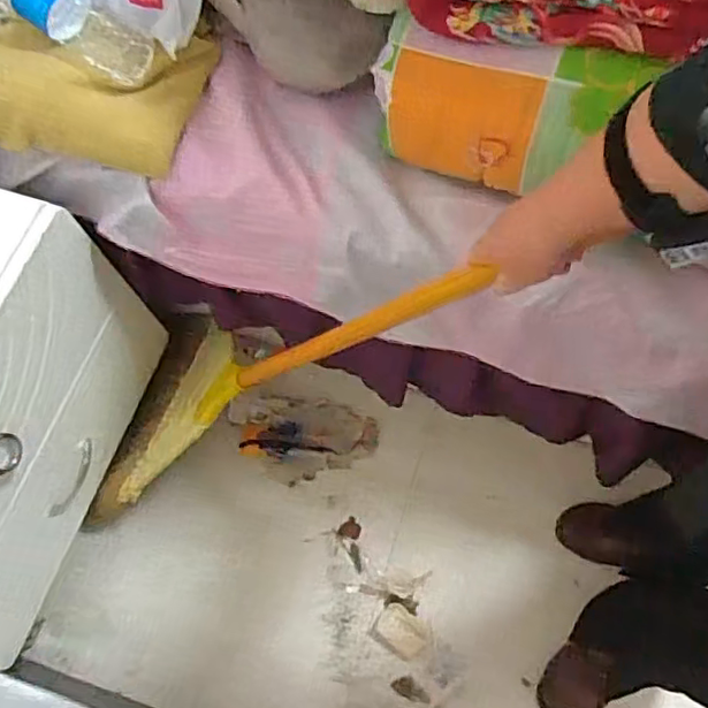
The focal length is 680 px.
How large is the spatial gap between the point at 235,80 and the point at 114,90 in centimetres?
12.8

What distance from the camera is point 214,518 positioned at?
109.1cm

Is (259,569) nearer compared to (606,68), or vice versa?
(606,68)

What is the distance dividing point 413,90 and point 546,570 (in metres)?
0.72

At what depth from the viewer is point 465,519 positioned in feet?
3.50

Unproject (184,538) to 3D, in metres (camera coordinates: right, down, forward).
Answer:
(-0.262, 0.286, 1.083)

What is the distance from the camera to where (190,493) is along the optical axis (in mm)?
1098

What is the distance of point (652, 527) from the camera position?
98.7 centimetres

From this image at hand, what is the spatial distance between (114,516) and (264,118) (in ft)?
2.19

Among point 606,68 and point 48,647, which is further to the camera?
point 48,647

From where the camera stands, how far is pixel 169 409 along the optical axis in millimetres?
1018

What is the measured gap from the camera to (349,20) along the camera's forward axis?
661 millimetres

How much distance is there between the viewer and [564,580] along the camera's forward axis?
1.01 m

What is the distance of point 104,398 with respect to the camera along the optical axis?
1026mm

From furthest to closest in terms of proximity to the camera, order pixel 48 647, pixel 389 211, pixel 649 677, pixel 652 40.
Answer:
pixel 48 647 → pixel 649 677 → pixel 389 211 → pixel 652 40

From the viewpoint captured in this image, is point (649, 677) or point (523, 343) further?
point (649, 677)

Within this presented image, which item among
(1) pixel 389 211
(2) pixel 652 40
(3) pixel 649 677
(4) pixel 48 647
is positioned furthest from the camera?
(4) pixel 48 647

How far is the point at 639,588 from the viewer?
0.97 metres

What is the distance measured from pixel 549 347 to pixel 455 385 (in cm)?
22.4

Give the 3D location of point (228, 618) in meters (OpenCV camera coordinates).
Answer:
(-0.187, 0.396, 1.043)

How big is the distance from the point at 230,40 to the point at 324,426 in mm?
593

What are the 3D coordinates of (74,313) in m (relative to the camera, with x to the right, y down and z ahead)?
(-0.379, -0.055, 0.946)

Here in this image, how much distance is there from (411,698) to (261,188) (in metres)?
0.73
